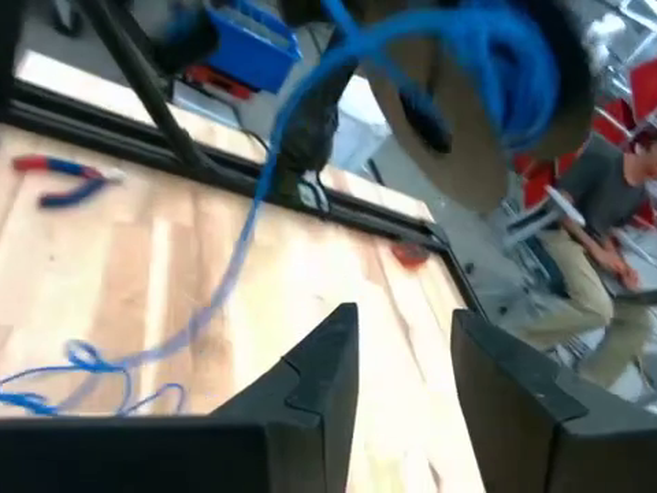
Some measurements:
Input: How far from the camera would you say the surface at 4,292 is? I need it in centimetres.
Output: 40.3
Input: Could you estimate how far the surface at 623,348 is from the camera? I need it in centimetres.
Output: 190.0
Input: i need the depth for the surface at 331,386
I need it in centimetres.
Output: 6.6
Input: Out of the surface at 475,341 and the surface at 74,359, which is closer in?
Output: surface at 475,341
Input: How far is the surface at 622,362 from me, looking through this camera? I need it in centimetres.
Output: 191.3
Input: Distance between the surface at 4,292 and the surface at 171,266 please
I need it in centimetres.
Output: 15.1
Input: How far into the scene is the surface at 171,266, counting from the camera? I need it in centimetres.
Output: 51.2
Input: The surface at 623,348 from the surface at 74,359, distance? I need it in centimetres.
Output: 220.4
